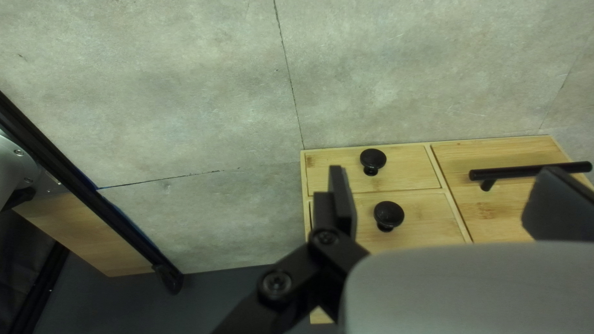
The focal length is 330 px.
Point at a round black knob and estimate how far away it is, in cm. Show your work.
Position in the image: (388, 212)
Opposite edges: (375, 220), (403, 210)
Apparent size = √((403 - 375)² + (220 - 210)²) = 30 px
Actual size ≈ 3.1 cm
Distance from the camera = focal length × actual size / apparent size = 330 × 3.1 / 30 = 34.1 cm
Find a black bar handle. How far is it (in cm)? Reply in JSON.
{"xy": [487, 175], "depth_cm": 35.3}
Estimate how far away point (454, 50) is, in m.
0.34
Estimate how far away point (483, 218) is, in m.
0.35
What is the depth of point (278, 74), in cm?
35.1
